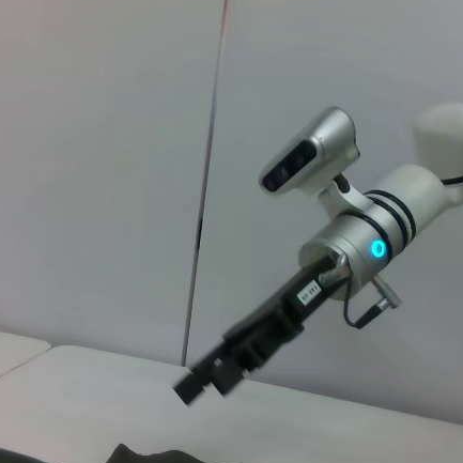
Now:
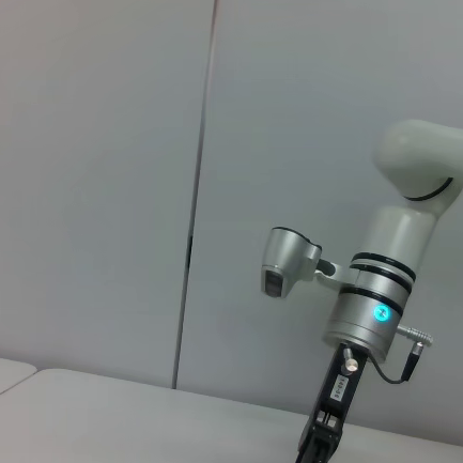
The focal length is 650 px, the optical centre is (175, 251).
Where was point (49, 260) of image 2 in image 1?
[63, 241]
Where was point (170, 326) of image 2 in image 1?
[180, 306]
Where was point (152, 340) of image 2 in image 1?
[162, 320]
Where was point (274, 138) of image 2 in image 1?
[283, 124]
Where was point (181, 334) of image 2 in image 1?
[190, 314]
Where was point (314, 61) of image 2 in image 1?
[325, 48]
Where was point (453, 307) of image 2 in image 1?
[457, 291]
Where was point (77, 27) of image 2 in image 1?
[93, 13]
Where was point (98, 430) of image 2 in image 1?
[109, 403]
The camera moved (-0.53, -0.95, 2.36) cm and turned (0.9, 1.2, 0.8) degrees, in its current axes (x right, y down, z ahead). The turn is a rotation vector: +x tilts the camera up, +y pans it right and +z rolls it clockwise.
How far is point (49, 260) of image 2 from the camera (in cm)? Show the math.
In image 1: (63, 241)
Lens distortion: small
Without the rotation = (63, 241) rotated by (-0.9, -1.2, -0.8) degrees = (49, 253)
Parallax in y = 253 - 260 = -7 px, too small to triangulate
Depth by eye ≈ 89.7 cm
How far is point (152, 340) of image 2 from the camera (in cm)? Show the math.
In image 1: (162, 320)
Lens distortion: small
Without the rotation = (162, 320) rotated by (-0.9, -1.2, -0.8) degrees = (149, 331)
Parallax in y = 331 - 340 = -9 px, too small to triangulate
Depth by eye ≈ 87.4 cm
